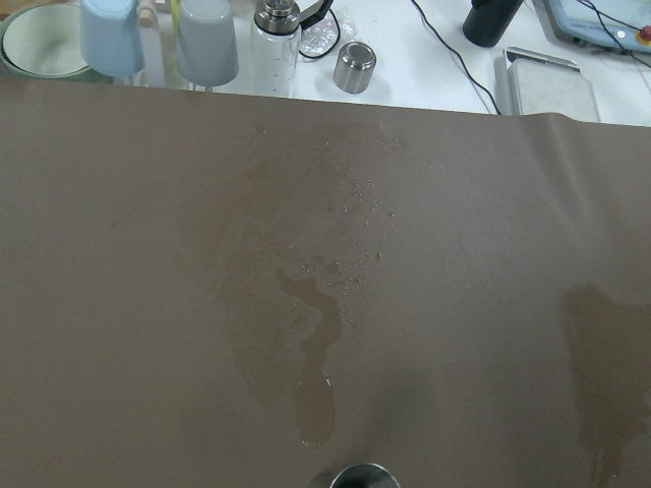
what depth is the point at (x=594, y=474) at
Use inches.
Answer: 16.8 in
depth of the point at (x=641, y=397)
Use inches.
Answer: 18.6 in
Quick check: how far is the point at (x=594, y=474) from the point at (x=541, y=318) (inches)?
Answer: 5.8 in
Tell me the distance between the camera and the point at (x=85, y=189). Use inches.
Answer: 18.0 in
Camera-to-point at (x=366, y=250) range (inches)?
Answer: 19.1 in
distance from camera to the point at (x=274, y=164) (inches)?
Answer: 20.1 in
